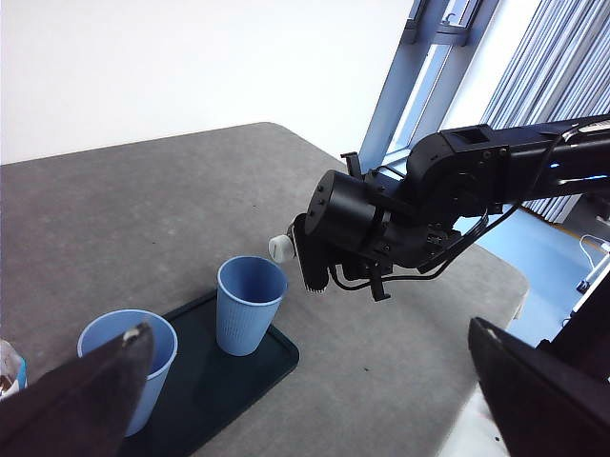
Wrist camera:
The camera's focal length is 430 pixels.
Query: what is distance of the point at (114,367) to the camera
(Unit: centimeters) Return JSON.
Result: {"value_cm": 10.2}
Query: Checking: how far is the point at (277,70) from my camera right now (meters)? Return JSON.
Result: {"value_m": 1.170}
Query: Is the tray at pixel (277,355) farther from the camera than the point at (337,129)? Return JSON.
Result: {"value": false}
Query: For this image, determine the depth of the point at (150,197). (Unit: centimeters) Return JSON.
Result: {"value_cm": 77.8}
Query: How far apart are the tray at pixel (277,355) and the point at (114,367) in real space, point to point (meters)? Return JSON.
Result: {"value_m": 0.496}
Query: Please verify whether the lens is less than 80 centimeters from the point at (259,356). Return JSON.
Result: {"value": true}
